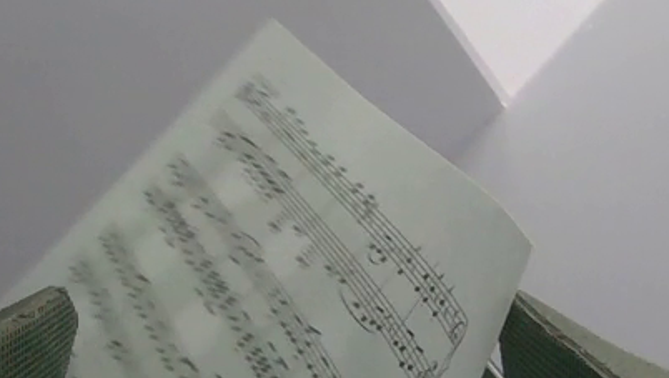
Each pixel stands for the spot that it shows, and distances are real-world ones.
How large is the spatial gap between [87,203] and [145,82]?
0.14 meters

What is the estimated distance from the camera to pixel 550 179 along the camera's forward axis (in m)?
0.79

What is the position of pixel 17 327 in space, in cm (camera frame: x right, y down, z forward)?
(-5.4, 2.4, 12.0)

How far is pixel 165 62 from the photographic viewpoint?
2.248ft

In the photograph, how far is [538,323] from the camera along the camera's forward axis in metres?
0.12

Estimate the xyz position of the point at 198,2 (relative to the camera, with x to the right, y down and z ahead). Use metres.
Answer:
(-0.128, -0.174, 0.679)

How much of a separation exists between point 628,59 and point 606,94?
0.147 feet

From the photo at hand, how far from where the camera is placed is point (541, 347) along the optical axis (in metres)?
0.12

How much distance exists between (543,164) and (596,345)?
71.7 cm

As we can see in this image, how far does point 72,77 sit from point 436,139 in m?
0.43

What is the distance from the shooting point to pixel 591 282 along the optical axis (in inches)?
27.01

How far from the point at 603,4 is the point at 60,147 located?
0.63 m

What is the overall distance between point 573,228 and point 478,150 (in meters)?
0.18

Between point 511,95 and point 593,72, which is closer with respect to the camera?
point 593,72

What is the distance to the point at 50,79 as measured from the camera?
64.1cm

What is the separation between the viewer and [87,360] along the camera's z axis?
0.28 metres

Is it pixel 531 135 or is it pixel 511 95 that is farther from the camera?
pixel 511 95

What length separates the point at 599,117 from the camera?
0.78m

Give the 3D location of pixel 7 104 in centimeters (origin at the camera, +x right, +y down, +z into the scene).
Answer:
(-29.0, -7.5, 63.1)

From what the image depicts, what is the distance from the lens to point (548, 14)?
3.018ft
